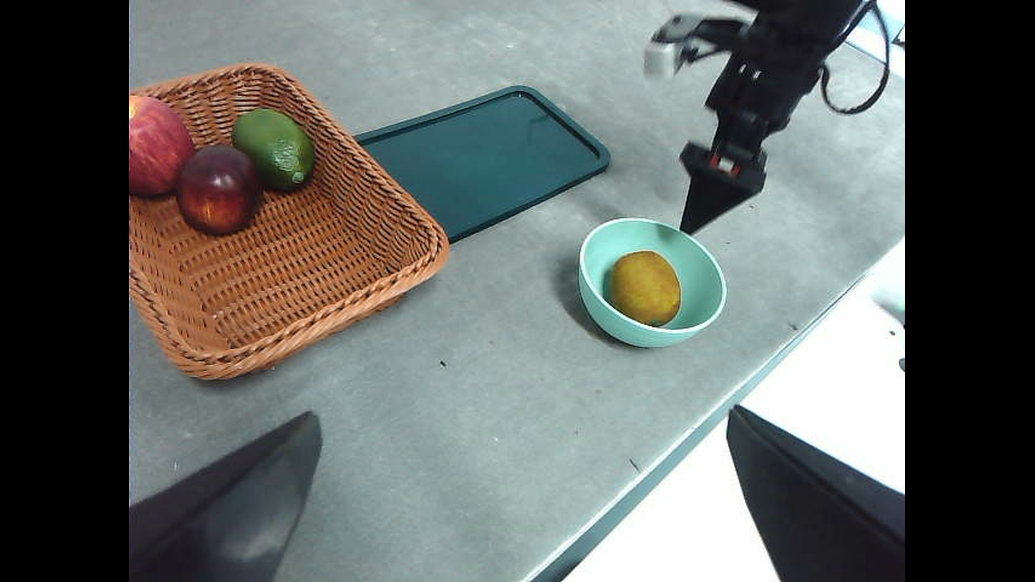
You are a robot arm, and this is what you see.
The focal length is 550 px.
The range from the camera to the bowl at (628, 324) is 42.0 centimetres.
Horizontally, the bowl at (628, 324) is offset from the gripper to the right.
